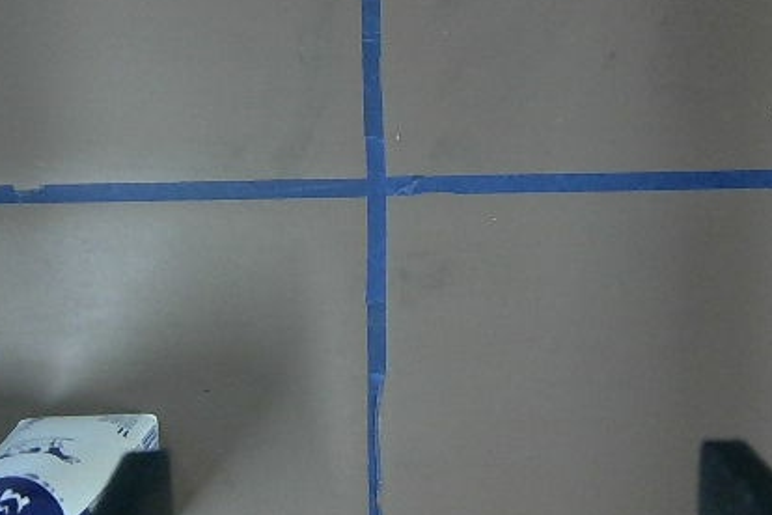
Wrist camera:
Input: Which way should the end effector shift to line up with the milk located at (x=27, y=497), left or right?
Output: Left
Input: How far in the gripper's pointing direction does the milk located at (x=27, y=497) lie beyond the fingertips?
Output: 0.204 metres
